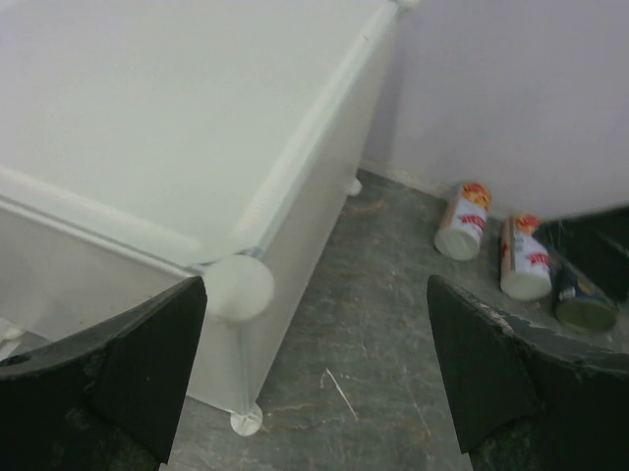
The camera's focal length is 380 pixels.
What is the depth value of the dark can at (582, 304)? Tell me briefly. Answer: In this image, the depth of the dark can at (582, 304) is roughly 0.528 meters.
How far is the round corner knob at (240, 287) from me, looking through this camera? Tell me briefly. Answer: The distance from the camera to the round corner knob at (240, 287) is 0.180 meters.
What depth does the camera see the surface at (161, 451) at? Tell me briefly. Answer: The estimated depth of the surface at (161, 451) from the camera is 0.107 meters.
